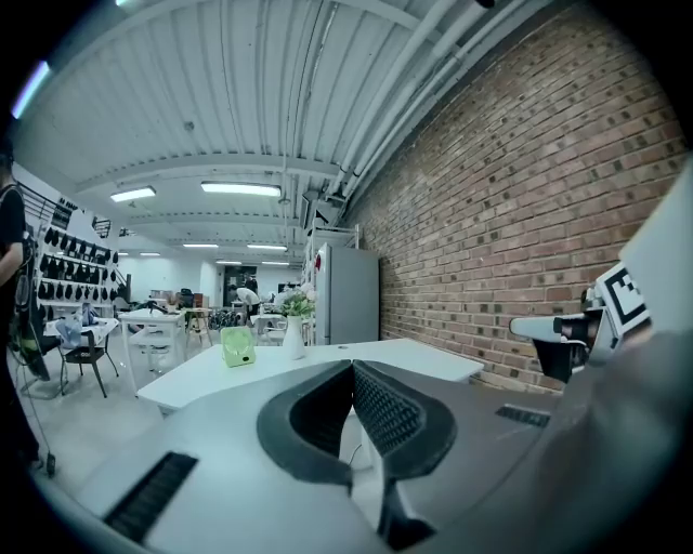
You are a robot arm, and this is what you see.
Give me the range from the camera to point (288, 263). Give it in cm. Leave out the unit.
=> 416.9
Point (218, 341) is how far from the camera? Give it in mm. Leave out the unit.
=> 2695
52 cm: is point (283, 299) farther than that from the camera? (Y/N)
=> Y.
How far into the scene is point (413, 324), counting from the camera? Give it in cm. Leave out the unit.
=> 119.2
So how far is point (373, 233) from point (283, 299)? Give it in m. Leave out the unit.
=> 1.452
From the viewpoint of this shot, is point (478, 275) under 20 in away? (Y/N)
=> N.
